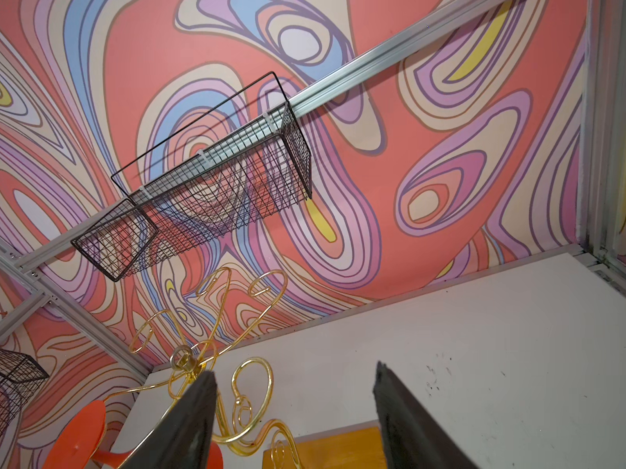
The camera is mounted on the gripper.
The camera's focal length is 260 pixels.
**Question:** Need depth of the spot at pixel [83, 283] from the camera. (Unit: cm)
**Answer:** 67.5 cm

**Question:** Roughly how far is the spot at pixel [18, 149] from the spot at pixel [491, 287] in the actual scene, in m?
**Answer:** 1.003 m

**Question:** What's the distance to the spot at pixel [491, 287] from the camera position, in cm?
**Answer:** 55.8 cm

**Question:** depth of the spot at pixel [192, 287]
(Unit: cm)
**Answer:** 67.9 cm

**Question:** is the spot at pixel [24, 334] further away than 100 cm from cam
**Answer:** nope

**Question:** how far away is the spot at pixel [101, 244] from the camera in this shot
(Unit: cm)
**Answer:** 60.6 cm

